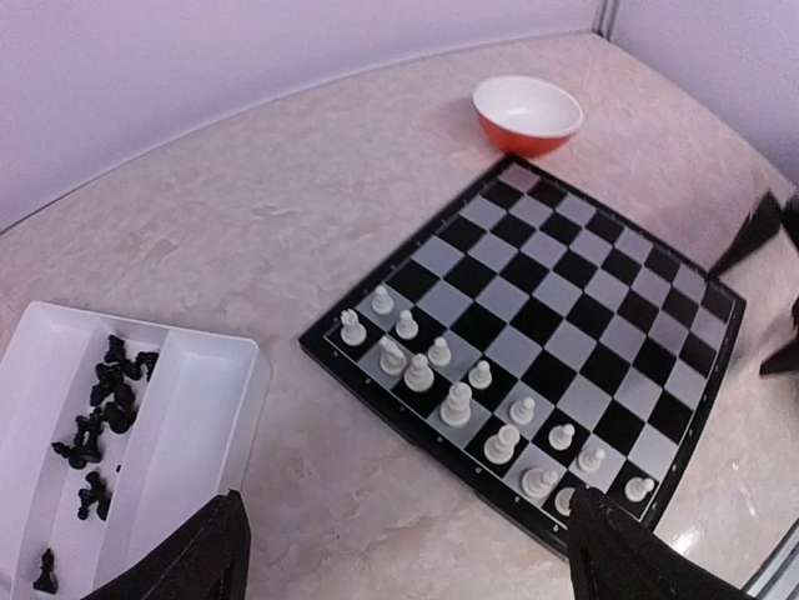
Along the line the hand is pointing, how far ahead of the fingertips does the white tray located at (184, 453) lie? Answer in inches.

5.7 in

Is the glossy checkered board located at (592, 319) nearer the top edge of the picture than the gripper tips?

yes

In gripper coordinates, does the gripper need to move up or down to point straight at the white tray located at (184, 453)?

down

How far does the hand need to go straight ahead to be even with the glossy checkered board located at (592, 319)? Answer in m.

0.217 m

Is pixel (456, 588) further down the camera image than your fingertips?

yes

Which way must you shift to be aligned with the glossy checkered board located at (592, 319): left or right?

right

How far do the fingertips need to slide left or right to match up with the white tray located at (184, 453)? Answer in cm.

left: 15.9 cm

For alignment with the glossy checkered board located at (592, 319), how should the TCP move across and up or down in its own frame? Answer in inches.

right: 5.8 in / down: 2.6 in

